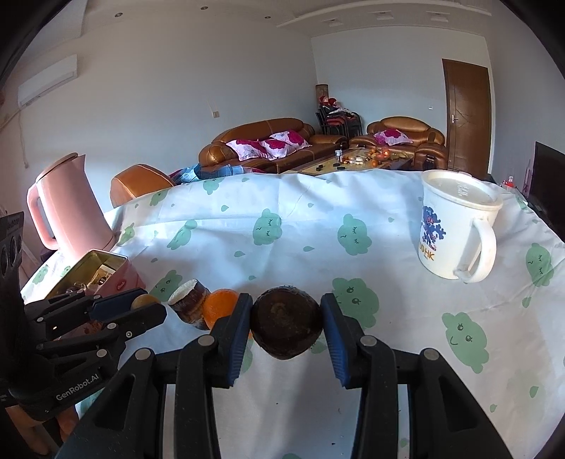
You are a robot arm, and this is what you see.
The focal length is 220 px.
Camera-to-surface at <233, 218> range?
333 millimeters
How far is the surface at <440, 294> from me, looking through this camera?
173 millimeters
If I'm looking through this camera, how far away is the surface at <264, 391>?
129 millimeters
